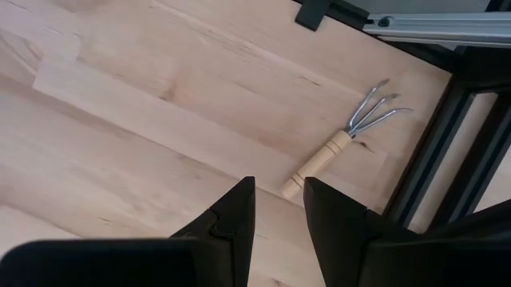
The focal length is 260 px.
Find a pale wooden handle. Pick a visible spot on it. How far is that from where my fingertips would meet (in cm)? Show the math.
Where the fingertips would meet: at (281, 191), depth ≈ 11.0 cm
Pale wooden handle: at (323, 156), depth ≈ 27.0 cm
Forward = object depth − fingertip depth = 27.0 − 11.0 = 16.0 cm
Right of the fingertips ≈ 5.9 cm
Down from the fingertips ≈ -0.8 cm
Total distance = √(forward² + right² + down²) = √(16.0² + 5.9² + (-0.8)²) = 17.1 cm
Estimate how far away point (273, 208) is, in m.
0.293
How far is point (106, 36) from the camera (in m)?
0.279
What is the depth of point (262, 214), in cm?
29.4
